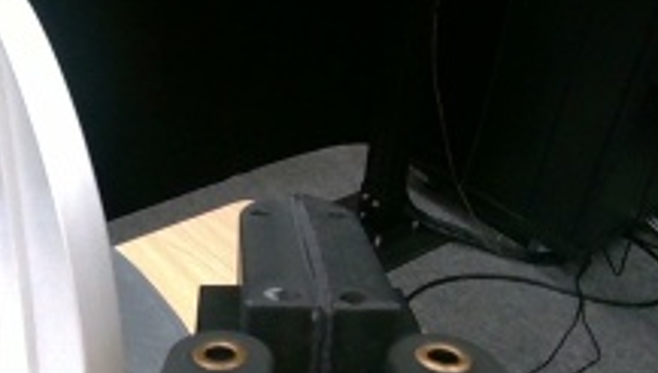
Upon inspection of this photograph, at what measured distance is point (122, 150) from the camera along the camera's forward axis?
1337 mm

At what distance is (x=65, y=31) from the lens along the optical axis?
3.706 feet

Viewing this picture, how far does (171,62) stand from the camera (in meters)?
1.313

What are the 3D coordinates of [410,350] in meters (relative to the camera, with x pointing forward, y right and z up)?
(0.074, 0.009, -0.018)

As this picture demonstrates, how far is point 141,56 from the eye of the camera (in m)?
1.258

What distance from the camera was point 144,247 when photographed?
0.595m

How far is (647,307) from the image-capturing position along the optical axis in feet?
5.335

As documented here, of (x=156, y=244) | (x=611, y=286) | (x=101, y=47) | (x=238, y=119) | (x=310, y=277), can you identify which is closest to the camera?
(x=310, y=277)

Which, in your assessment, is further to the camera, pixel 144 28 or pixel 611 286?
pixel 611 286

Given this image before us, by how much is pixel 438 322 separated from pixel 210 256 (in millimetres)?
1009

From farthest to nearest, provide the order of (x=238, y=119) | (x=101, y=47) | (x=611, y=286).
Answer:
(x=611, y=286)
(x=238, y=119)
(x=101, y=47)

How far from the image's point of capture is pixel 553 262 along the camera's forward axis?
5.625ft

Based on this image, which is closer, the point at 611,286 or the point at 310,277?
the point at 310,277

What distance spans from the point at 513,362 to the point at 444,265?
318 mm

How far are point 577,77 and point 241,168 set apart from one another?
761 mm

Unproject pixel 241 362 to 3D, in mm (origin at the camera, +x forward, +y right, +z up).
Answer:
(69, -9, -19)

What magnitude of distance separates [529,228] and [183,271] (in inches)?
50.85

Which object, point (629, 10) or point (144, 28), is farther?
point (629, 10)

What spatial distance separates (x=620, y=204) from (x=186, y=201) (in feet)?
3.398

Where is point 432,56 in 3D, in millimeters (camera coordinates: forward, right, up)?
(1567, 227, 297)

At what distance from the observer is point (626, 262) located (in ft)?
5.785

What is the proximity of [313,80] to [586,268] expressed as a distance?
812mm

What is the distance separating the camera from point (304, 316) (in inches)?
3.09
